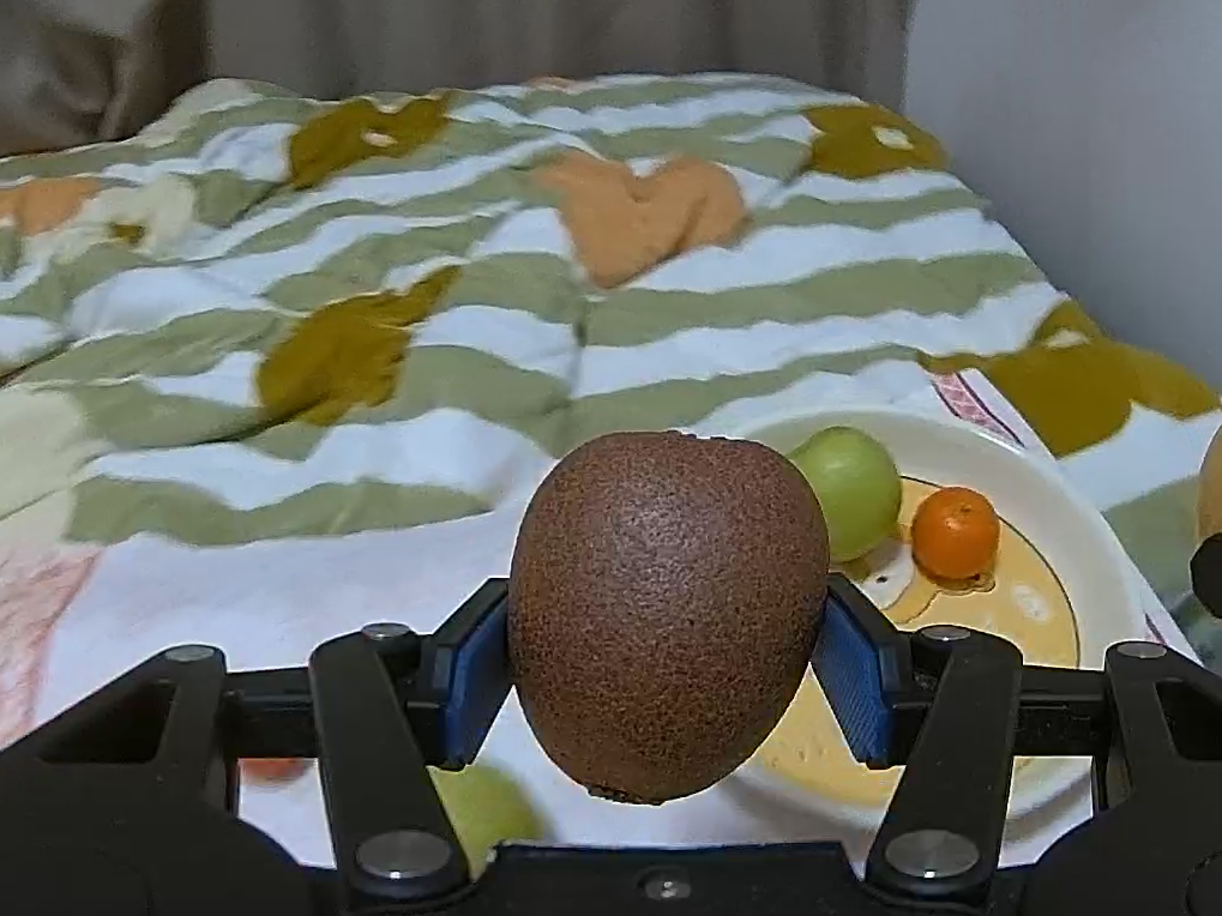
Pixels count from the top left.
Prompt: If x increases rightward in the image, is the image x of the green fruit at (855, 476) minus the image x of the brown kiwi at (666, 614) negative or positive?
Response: Positive

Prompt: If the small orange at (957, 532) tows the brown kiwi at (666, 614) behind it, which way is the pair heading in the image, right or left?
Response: Right

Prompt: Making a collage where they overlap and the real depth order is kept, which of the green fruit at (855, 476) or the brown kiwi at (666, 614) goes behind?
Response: The green fruit

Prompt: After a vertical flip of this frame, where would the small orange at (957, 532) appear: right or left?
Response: Right

